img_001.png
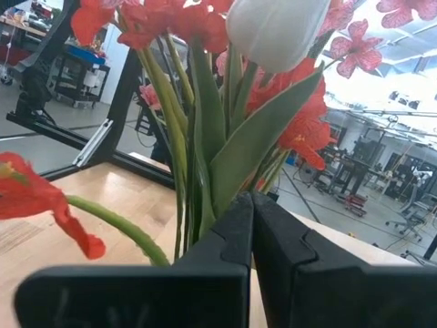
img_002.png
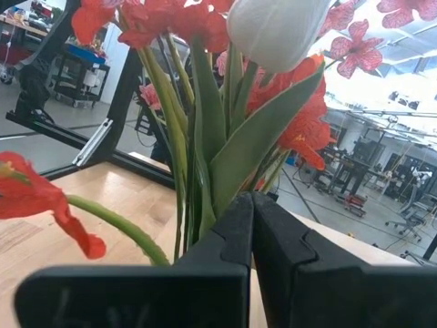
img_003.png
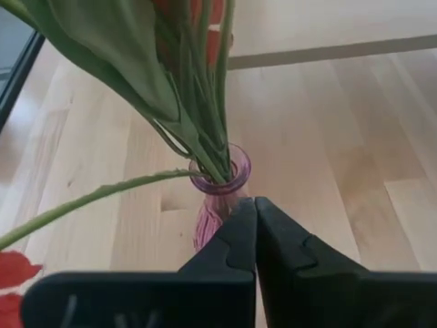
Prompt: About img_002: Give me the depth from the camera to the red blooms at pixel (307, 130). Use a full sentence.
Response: The red blooms at pixel (307, 130) have a depth from the camera of 0.12 m.

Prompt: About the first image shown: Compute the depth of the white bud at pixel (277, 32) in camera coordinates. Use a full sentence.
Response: The white bud at pixel (277, 32) appears at a camera distance of 0.10 m.

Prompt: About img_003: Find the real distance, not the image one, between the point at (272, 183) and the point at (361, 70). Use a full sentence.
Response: The point at (361, 70) lies at a distance from the point at (272, 183) of about 0.22 m.

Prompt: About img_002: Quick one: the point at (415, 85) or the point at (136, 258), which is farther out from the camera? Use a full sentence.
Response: Of the point at (136, 258) and the point at (415, 85), the more distant from the viewpoint is the point at (415, 85).

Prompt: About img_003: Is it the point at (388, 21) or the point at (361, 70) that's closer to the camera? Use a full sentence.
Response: Of the point at (388, 21) and the point at (361, 70), the lower depth value goes to the point at (388, 21).

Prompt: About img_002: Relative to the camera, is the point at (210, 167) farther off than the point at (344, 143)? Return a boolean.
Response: False

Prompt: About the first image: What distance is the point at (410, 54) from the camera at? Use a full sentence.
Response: The estimated depth of the point at (410, 54) from the camera is 4.15 m.

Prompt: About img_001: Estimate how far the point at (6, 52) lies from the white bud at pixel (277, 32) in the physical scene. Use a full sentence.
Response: The distance from the white bud at pixel (277, 32) to the point at (6, 52) is 4.25 m.

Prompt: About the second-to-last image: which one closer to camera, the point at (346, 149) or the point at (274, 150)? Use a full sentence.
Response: Of the point at (346, 149) and the point at (274, 150), nearest the camera position is the point at (274, 150).

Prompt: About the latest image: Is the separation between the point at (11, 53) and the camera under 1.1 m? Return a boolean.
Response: True

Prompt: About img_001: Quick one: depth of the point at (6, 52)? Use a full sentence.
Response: Measured from the camera, the point at (6, 52) is 3.35 m away.

